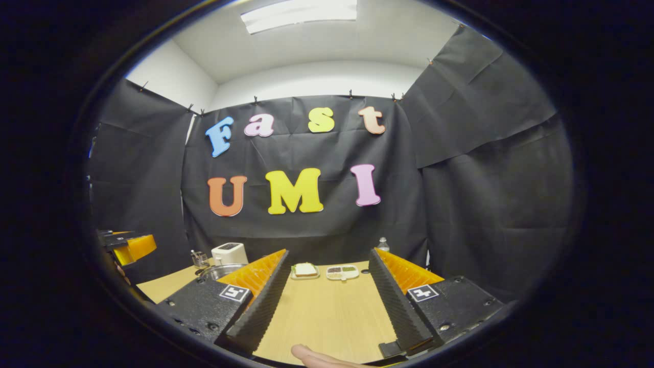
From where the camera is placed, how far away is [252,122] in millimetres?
1118

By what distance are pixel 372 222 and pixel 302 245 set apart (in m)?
0.491

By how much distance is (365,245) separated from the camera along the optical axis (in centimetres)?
102.5

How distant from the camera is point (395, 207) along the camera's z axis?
106.8cm

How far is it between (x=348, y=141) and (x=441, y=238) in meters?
0.985

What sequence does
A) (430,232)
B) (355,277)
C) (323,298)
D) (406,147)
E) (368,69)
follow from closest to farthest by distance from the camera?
(323,298), (355,277), (430,232), (406,147), (368,69)

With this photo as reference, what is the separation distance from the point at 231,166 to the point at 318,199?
0.691m

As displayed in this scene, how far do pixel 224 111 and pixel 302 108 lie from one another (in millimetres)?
720

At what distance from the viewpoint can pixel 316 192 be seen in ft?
3.512

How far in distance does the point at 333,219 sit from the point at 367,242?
291mm

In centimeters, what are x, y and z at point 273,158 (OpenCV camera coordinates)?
(-38.7, -22.8, 109.1)

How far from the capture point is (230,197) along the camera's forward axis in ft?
3.245

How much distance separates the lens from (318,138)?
114.2 cm

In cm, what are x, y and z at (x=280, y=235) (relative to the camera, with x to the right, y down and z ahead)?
(-30.9, 35.4, 99.4)

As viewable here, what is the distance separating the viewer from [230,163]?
103.8 centimetres

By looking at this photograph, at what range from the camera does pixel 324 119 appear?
118.3cm

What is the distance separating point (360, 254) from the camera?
1012mm

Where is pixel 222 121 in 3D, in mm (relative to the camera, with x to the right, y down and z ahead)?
(-893, -628, 1073)

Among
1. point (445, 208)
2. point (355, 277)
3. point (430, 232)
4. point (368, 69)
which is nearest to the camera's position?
point (355, 277)

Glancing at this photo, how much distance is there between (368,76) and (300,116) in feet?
4.850

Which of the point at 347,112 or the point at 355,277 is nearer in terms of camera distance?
the point at 355,277

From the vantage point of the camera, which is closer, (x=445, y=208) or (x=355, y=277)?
(x=355, y=277)

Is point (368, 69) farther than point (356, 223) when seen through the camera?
Yes
